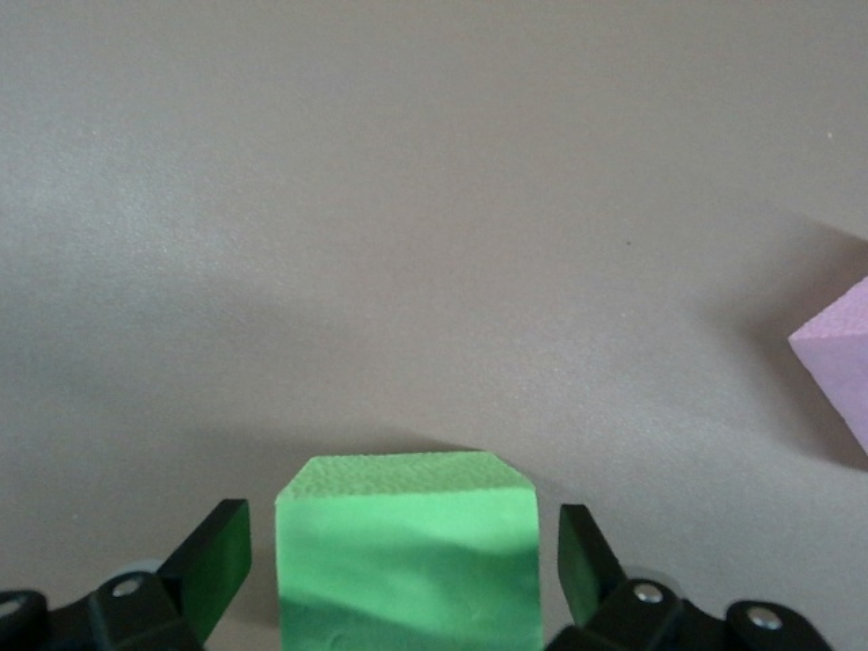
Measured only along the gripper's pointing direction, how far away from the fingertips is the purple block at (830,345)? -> roughly 1.9 cm
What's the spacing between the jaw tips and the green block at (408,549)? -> roughly 5.0 cm
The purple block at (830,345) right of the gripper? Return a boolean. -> true
